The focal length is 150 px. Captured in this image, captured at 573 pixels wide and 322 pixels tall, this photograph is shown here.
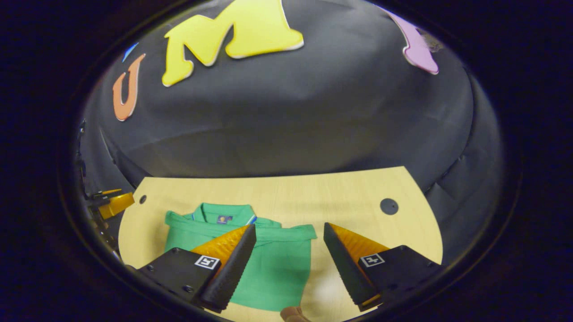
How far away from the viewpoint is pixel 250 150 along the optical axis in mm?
351

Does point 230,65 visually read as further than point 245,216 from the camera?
No

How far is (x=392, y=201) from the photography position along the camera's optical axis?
0.945 ft

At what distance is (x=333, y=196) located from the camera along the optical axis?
13.22 inches

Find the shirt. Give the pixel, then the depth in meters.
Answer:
[273, 268], 0.201 meters

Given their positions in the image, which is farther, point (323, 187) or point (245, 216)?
point (323, 187)

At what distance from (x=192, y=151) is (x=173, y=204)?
21.0cm

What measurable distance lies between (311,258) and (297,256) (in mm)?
27

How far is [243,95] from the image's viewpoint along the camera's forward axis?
0.25 metres

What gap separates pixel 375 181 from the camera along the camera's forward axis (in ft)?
1.16

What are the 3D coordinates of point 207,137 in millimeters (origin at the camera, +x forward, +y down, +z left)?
(320, -80, 203)

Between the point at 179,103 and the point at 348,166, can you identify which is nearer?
the point at 179,103

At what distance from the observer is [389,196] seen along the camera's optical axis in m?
0.30

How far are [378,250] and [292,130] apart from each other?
0.29 metres

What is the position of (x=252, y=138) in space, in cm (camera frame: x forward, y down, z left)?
(32.7, -6.9, 8.3)

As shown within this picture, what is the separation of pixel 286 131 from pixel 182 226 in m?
0.39

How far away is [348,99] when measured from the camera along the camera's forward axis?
0.816 feet

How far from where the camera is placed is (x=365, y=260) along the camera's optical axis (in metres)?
0.06
